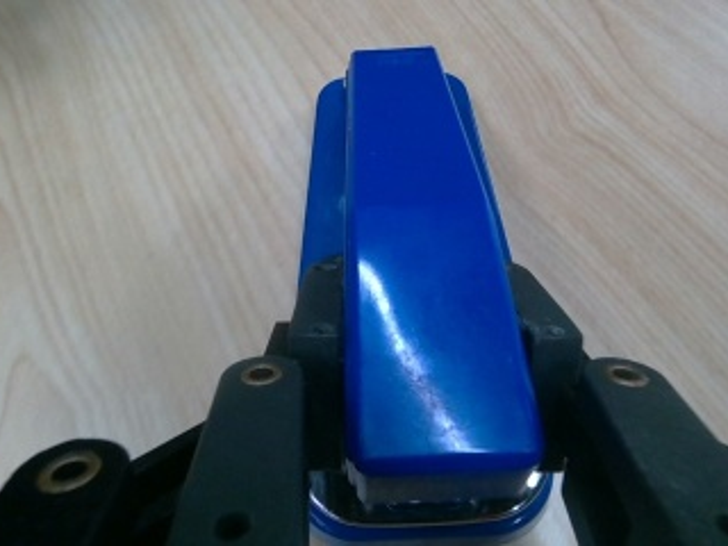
Guess how far the spot at pixel (101, 299) is from the lens. Report lengths in cm. approx. 14.3 centimetres
Guess how far the spot at pixel (442, 201) is from the lens. Report lengths in cm. approx. 9.1 centimetres
Guess how far the spot at pixel (669, 519) is from the lens. Report lengths in cm. approx. 4.6 centimetres
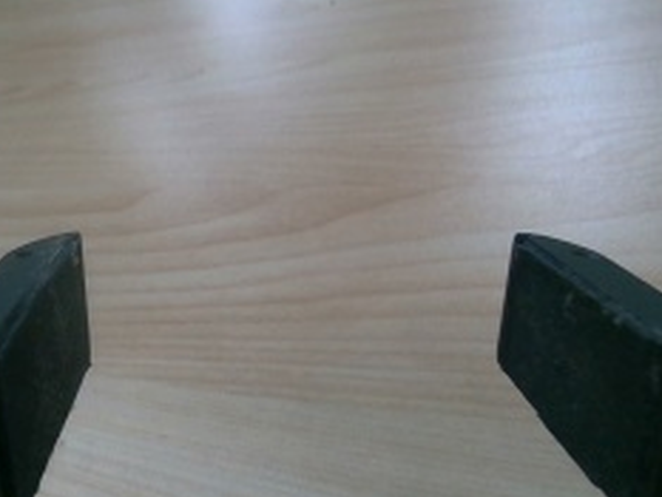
Guess how far the spot at pixel (134, 183) is from the lens. Report lengths in cm. approx. 24.2 centimetres
Guess how far the spot at pixel (92, 310) is from the lens. Report lengths in cm. approx. 19.2 centimetres
Guess how far the spot at pixel (379, 194) is from the lens. Report lengths in cm. approx. 21.1 centimetres
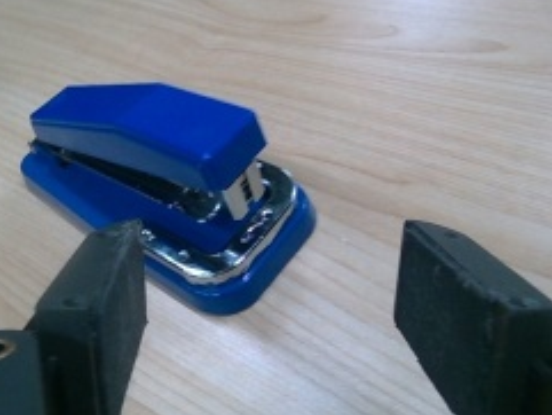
Guess how far the spot at pixel (248, 310) is from the lens. Report lengths in cm. approx. 16.3 centimetres
Guess how far the spot at pixel (170, 1) is from the lens. Report lengths in cm. approx. 32.7 centimetres
Guess how far the spot at pixel (546, 17) is from the lens. Report lengths in cm. approx. 24.6 centimetres
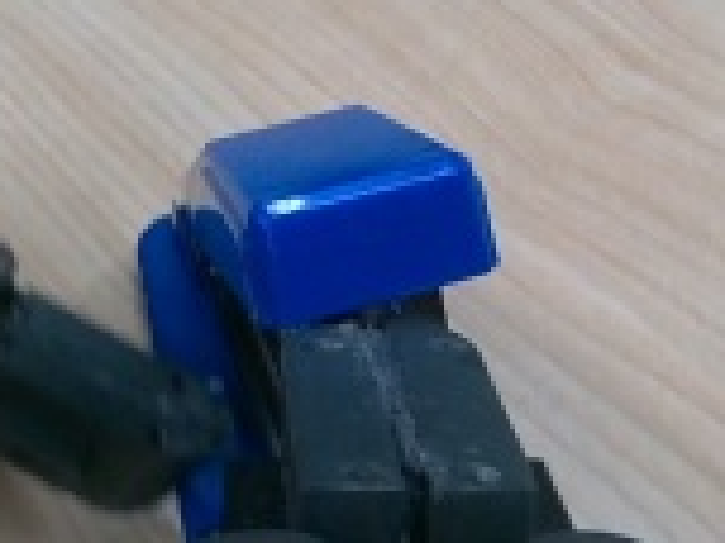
Guess how far the spot at pixel (441, 116) is from the lens. Report lengths in cm. approx. 26.2 centimetres
Guess how far the spot at pixel (93, 250) is from the lens. Report lengths in cm. approx. 23.4 centimetres
Guess how far the spot at pixel (11, 292) is from the lens. Report lengths in cm. approx. 16.0 centimetres
